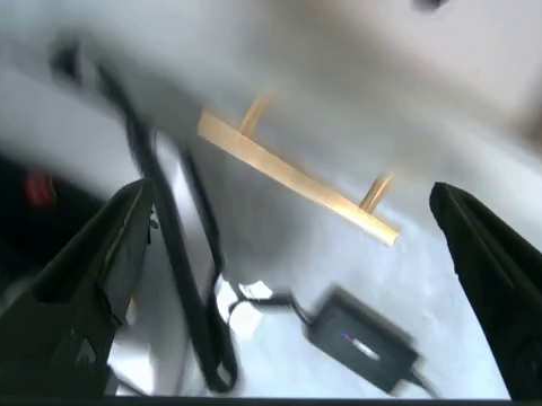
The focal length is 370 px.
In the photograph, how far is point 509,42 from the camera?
310 mm

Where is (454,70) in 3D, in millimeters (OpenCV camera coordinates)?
(154, -112, 311)

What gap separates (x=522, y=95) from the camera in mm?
314

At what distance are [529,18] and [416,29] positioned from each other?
0.097 m

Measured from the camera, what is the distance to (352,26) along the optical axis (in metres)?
0.302

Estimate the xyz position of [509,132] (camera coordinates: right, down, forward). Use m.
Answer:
(0.204, -0.060, 0.316)

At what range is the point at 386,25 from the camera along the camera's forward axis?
0.303 m

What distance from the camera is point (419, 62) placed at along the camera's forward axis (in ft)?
1.013

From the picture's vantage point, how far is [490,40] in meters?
0.309

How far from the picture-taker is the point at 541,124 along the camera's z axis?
0.303 m

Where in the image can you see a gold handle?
(296, 178)

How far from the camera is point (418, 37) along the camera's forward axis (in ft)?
1.003

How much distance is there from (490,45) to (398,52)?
7.9cm
